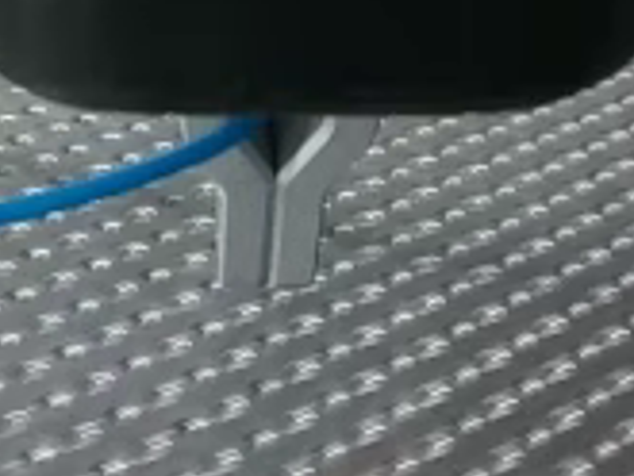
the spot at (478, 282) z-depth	0.41 metres
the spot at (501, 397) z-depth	0.37 metres
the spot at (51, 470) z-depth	0.31 metres
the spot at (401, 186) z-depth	0.44 metres
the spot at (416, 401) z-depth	0.36 metres
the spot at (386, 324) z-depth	0.38 metres
